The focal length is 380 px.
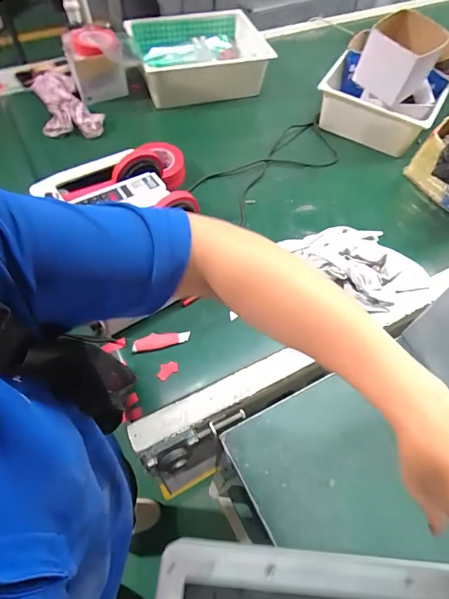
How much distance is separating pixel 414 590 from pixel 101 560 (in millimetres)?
352

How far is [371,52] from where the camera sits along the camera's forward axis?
0.894 metres

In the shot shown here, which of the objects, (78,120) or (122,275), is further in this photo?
(78,120)

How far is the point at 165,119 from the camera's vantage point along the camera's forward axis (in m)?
1.121

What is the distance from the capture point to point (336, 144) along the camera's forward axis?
40.96 inches

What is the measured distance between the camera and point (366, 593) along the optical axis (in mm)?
260

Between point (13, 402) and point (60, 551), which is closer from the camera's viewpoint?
point (13, 402)

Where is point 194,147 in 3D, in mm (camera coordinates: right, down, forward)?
(-89, -457, 1156)

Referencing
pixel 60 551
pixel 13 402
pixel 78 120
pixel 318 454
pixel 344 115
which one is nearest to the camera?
pixel 13 402

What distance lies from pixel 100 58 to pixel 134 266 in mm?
931

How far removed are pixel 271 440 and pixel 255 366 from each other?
122 millimetres

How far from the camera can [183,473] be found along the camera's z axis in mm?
783

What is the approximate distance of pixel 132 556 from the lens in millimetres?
1116

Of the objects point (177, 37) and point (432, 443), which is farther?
point (177, 37)

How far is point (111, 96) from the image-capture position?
112.1 cm

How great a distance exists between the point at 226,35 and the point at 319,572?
124.8cm

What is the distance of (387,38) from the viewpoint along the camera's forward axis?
2.775 ft

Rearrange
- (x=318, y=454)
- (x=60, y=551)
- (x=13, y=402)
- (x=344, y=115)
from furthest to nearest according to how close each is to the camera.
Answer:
(x=344, y=115) > (x=318, y=454) > (x=60, y=551) > (x=13, y=402)

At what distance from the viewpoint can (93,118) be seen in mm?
956

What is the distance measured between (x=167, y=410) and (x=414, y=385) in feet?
1.390

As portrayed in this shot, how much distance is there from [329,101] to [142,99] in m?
0.521

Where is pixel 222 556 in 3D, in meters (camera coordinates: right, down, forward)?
(-0.001, 0.185, 0.276)

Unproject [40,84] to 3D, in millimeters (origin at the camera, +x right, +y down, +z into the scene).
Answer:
(-490, -574, 1026)
